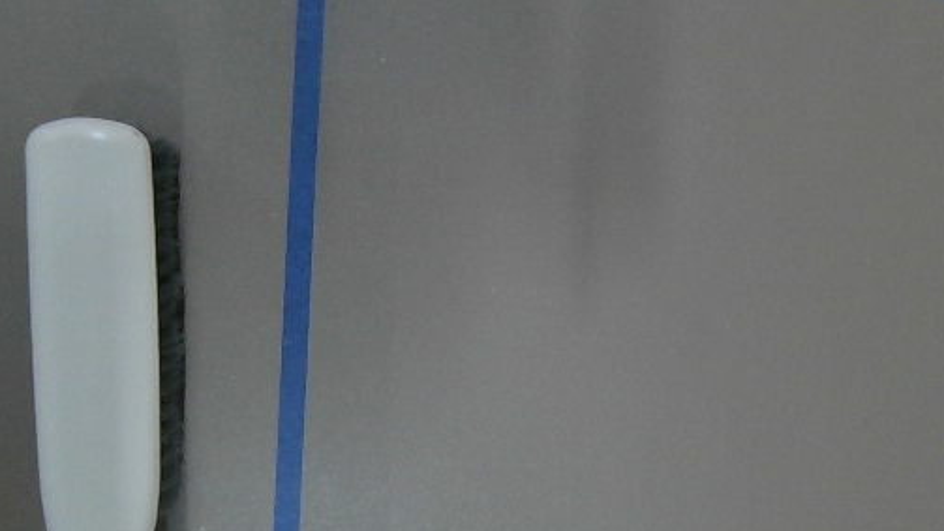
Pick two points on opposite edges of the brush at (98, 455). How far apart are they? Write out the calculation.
Real size ≈ 5.4 cm
Endpoints: (38, 458), (180, 452)
Size in the image = √((180 - 38)² + (458 - 452)²) = 142 px
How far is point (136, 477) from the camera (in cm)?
29.7
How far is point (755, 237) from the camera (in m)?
0.343
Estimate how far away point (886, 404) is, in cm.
35.5
